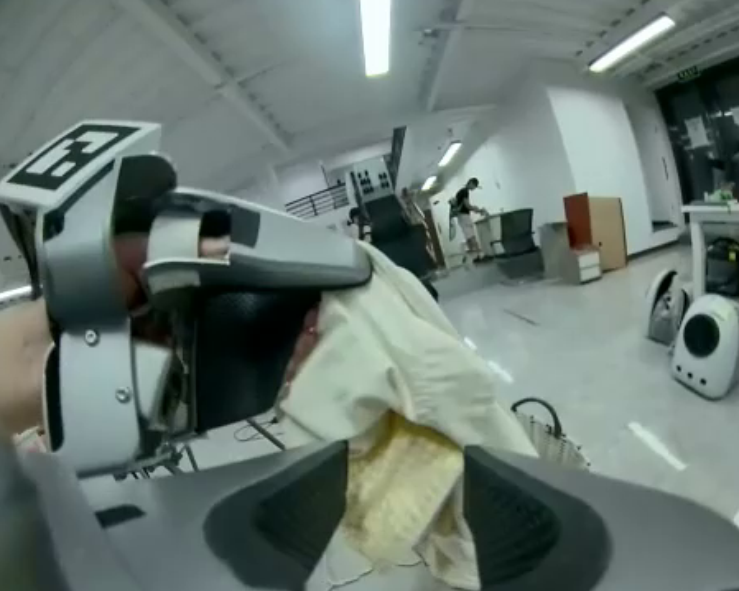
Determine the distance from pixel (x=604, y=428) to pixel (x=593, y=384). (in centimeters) Best guess: 31.7 centimeters.
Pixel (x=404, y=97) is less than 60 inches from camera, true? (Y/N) N
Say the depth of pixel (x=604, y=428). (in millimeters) Estimated at 611 millimeters.
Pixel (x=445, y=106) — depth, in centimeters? Maybe 306.8 centimeters.
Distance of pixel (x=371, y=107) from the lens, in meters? I'd say 3.093 meters.
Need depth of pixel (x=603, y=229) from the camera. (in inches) Depth: 84.3 inches.
